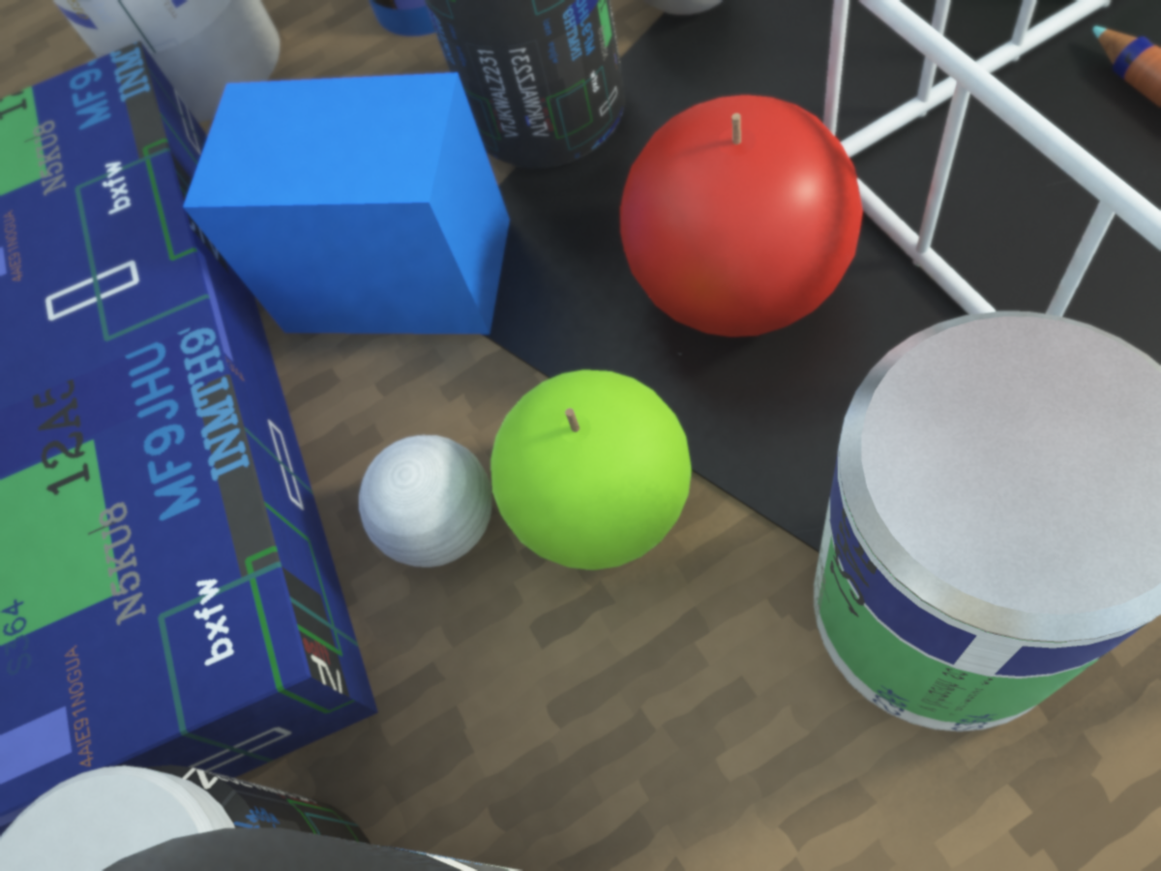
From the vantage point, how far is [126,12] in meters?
0.388

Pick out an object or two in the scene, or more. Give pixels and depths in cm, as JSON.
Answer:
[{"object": "can", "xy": [992, 517], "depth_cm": 19.0}]

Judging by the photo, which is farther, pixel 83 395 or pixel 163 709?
pixel 83 395

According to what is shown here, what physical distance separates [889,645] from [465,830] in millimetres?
141

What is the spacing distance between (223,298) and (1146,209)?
286mm

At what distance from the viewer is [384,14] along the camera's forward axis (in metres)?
0.439

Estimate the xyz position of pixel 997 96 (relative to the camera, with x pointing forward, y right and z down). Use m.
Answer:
(0.260, 0.113, -0.091)

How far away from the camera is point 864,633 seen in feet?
0.774

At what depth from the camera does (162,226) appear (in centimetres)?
34.2

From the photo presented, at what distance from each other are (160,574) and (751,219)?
7.95 inches

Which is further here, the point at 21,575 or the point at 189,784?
the point at 21,575

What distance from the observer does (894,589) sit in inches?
7.76

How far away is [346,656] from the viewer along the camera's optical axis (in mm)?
300

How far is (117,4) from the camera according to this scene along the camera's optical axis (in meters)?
0.385

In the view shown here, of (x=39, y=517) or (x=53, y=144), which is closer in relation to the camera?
(x=39, y=517)

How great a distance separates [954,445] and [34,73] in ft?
1.580

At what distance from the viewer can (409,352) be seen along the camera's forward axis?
1.203ft

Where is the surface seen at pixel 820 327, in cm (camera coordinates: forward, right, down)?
(34.1, 8.5, -3.8)
